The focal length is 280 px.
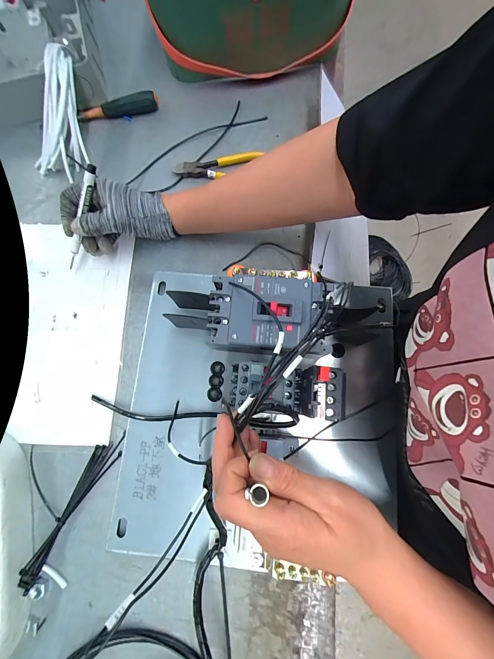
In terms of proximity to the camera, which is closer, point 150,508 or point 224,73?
point 150,508

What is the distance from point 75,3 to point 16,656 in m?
0.839

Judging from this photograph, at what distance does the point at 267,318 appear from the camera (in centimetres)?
27.7

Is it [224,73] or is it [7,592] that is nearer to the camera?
[7,592]

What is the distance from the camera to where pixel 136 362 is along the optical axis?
352 millimetres

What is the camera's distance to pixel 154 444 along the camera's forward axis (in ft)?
1.049

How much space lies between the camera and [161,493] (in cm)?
30.8

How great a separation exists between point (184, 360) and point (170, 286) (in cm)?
9.9

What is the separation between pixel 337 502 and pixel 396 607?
7.4 centimetres

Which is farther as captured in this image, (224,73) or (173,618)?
(224,73)

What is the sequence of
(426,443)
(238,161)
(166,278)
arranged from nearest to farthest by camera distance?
(426,443)
(166,278)
(238,161)

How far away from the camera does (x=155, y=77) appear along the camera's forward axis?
17.51 inches

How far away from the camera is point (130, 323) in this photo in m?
0.364

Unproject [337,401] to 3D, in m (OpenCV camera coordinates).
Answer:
(0.075, 0.060, 0.229)

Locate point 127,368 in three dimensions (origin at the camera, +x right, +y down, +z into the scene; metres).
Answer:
(-0.152, 0.050, 0.351)

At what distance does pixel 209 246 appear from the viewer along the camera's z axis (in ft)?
1.270

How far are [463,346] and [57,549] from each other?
1.448ft

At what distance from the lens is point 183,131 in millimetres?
437

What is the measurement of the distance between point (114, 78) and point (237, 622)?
30.26 inches

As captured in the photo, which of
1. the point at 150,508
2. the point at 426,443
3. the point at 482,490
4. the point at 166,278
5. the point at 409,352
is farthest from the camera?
the point at 166,278

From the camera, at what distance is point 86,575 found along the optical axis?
30.4 centimetres

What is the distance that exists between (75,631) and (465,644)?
14.02 inches

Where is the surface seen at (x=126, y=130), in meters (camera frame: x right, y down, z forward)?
(-0.187, -0.308, 0.427)
